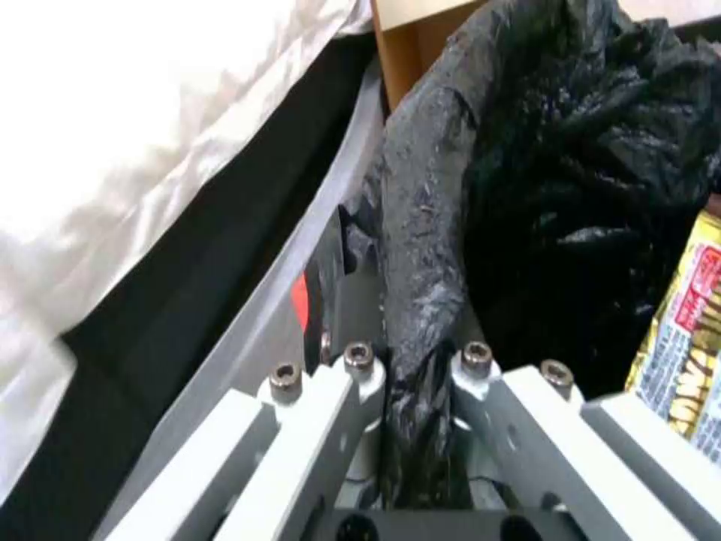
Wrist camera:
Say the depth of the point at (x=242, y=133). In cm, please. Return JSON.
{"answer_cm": 45.2}

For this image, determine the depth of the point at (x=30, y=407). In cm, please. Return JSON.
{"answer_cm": 23.6}

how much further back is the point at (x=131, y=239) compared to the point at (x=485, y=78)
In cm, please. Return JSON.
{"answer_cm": 19.2}

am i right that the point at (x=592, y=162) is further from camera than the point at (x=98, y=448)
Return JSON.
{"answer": false}

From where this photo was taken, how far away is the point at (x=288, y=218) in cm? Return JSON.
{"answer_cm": 55.5}

